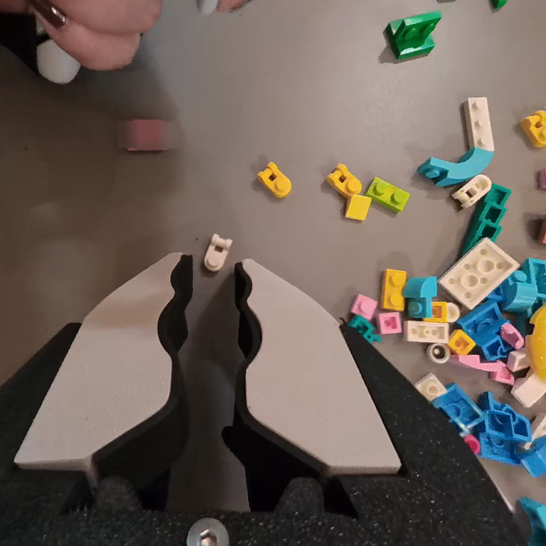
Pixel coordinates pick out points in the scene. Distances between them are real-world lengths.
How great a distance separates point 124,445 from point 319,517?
1.34 inches

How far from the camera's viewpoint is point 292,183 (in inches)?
6.24

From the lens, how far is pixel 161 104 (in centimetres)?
15.3

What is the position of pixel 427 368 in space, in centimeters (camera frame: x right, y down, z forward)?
(5.9, 3.9, 15.7)

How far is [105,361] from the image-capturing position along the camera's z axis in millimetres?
76

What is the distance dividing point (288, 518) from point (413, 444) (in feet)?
0.097

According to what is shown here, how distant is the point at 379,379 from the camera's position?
0.273ft

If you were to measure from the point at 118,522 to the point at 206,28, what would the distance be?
0.183m

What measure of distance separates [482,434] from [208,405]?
0.105m

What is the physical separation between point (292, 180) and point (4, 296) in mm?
126

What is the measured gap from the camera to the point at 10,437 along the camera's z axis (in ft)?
0.189

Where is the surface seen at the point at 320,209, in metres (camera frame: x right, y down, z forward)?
(0.017, -0.026, 0.159)

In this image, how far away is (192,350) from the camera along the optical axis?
5.51 inches

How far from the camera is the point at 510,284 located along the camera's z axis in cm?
16.2

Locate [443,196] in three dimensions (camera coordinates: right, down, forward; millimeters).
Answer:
(68, -31, 170)

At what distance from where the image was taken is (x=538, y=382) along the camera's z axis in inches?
6.20

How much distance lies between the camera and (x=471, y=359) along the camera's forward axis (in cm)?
15.1

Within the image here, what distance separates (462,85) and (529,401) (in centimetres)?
13.4
